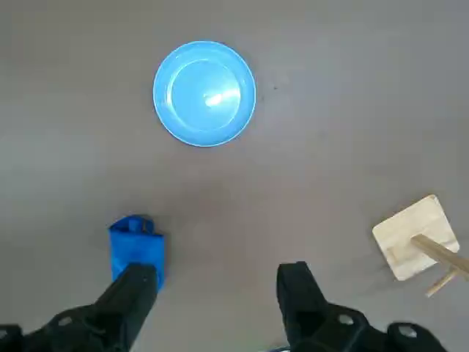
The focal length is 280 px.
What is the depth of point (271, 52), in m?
0.56
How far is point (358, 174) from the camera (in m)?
0.61
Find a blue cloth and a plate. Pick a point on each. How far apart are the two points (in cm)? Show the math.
Blue cloth: pixel (134, 241), depth: about 57.7 cm
Plate: pixel (204, 84), depth: about 56.2 cm
Difference across the image: about 34.7 cm
Depth difference = 57.7 - 56.2 = 1.5 cm
Total distance = sqrt(difference across the image^2 + depth difference^2) = sqrt(34.7^2 + 1.5^2) = 34.7 cm
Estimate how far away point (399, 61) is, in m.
0.57
